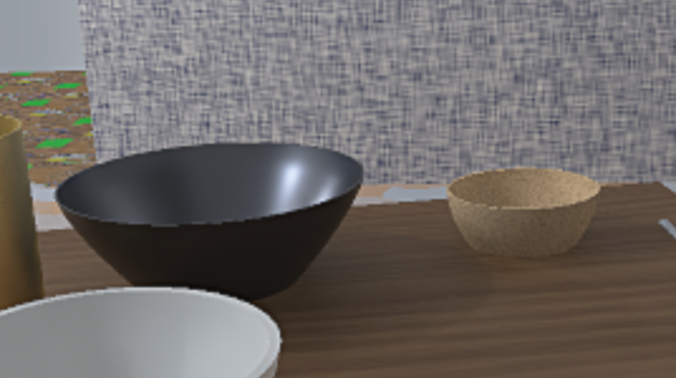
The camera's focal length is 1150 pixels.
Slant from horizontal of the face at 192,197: 55°
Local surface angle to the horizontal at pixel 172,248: 61°
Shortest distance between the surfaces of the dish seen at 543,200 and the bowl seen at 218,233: 6 cm
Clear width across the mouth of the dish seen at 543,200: 8 cm
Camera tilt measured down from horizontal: 16°
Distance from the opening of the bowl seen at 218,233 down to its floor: 5 cm
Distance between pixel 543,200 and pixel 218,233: 24 cm
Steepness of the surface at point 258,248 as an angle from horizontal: 58°
